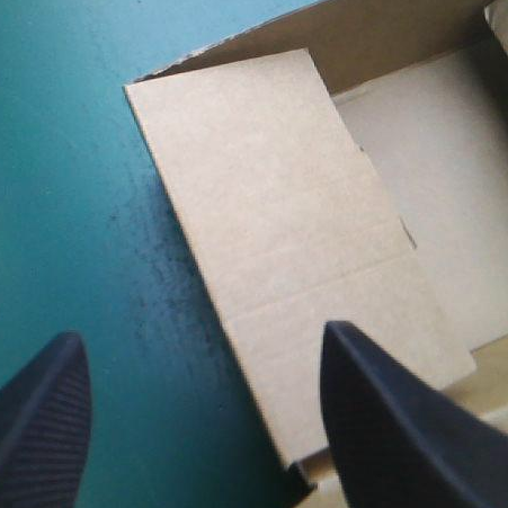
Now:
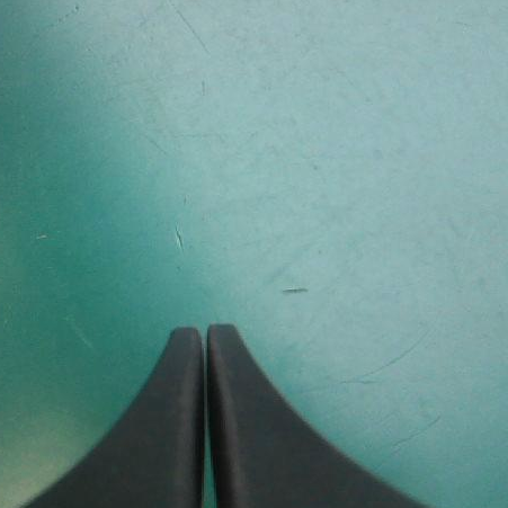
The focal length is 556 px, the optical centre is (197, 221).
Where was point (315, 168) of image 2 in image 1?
out of view
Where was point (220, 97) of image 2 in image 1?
out of view
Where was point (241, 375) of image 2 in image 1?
on the gripper
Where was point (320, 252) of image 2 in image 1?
out of view
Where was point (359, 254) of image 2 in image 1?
out of view
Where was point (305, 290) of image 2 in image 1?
out of view
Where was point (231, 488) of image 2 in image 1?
on the gripper
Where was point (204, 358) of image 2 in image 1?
on the gripper
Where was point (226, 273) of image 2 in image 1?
out of view
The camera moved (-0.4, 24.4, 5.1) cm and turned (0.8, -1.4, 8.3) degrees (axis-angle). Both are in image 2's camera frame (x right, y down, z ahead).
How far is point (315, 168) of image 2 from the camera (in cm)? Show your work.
In image 1: out of view, so can't triangulate
Estimated depth ~ 22.7 cm
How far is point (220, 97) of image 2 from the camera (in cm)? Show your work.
In image 1: out of view, so can't triangulate
Estimated depth ~ 24.2 cm
